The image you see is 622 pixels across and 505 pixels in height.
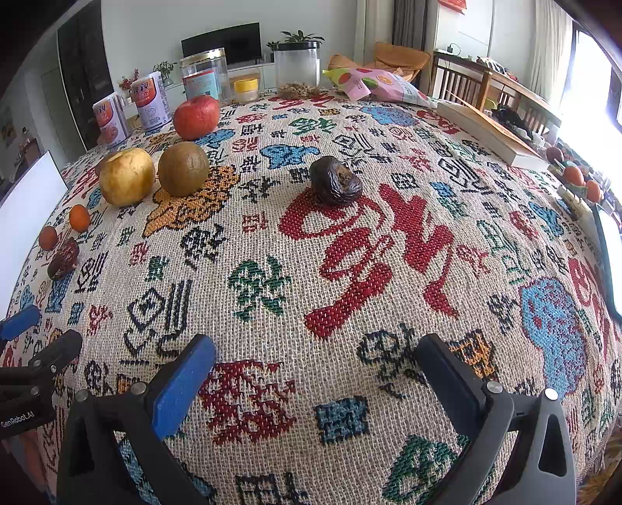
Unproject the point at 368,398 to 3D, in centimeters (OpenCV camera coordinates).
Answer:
(2.4, 5.9, 9.3)

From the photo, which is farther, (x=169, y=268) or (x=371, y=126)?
(x=371, y=126)

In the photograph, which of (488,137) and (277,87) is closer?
(488,137)

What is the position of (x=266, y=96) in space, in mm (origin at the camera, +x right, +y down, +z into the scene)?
(-94, -337, 379)

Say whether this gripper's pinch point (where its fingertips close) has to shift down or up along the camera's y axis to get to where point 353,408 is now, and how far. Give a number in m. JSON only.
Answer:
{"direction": "down", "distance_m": 0.025}

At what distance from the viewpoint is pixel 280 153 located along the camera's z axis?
0.715 ft

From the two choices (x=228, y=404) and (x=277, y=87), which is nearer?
(x=228, y=404)

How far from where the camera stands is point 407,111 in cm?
31.9

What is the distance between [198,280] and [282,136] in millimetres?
193

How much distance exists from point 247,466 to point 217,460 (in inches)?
0.55

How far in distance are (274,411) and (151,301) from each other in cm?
9.8

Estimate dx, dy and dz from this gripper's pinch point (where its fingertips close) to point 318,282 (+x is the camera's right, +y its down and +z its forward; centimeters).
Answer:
(0.1, -2.8, 0.0)

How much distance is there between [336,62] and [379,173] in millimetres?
1939

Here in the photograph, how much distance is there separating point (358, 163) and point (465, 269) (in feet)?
0.409

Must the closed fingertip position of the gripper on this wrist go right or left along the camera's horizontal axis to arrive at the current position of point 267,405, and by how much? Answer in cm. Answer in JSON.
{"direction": "left", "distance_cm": 2.2}

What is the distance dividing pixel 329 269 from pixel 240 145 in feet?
0.635

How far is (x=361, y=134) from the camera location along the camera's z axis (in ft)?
0.791

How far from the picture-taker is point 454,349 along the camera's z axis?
4.09 inches

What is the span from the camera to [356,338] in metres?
0.111

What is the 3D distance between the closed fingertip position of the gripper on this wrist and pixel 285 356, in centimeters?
2.7

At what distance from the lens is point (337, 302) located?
0.123 metres

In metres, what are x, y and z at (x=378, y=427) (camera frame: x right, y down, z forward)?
(0.028, 0.070, 0.085)

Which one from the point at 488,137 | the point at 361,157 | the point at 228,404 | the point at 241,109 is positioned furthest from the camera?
the point at 241,109

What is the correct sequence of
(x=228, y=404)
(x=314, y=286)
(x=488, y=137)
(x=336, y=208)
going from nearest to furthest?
(x=228, y=404) → (x=314, y=286) → (x=336, y=208) → (x=488, y=137)

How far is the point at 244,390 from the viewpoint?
0.314 ft

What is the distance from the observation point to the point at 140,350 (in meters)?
0.103

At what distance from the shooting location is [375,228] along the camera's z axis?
0.499 feet
